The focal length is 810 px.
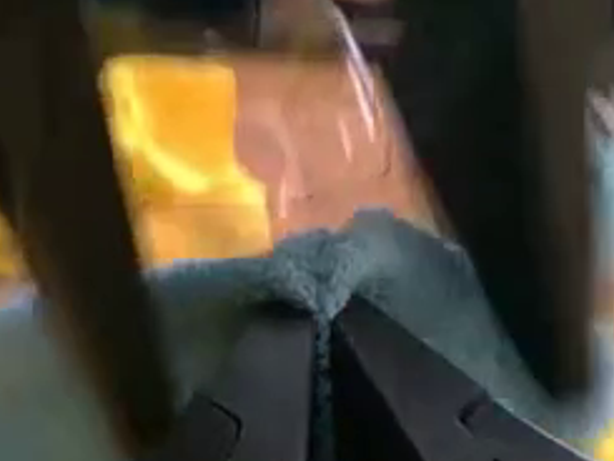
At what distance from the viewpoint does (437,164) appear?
0.445ft

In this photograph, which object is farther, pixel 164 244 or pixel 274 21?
pixel 274 21

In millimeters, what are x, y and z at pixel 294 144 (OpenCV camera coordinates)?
(-10, -64, 594)

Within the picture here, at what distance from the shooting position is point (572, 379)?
0.108 m

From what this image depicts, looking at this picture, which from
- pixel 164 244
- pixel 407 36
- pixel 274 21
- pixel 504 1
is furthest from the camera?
pixel 274 21

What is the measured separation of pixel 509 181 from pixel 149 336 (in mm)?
57

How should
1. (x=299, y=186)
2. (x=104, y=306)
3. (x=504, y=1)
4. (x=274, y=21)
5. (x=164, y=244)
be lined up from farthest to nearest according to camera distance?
(x=274, y=21)
(x=299, y=186)
(x=164, y=244)
(x=504, y=1)
(x=104, y=306)

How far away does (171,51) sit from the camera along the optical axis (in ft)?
1.925

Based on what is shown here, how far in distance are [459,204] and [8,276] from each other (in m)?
0.386

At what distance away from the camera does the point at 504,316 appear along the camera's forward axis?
0.118 metres

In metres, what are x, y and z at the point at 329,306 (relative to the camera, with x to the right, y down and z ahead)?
(0.003, 0.009, 0.100)

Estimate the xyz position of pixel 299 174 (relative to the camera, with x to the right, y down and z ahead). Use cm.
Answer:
(-0.6, -4.1, 57.7)

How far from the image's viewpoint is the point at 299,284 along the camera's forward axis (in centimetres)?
10.3

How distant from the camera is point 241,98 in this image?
24.04 inches

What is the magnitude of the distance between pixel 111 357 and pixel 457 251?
59mm

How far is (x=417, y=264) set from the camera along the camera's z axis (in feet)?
0.387

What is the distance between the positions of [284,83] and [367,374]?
1.868ft

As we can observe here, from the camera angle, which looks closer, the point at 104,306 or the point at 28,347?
the point at 104,306

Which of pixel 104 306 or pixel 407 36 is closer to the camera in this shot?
pixel 104 306

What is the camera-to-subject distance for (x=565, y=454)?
0.067 m

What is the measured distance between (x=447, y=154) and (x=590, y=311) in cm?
3.6

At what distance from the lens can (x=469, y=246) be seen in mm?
126
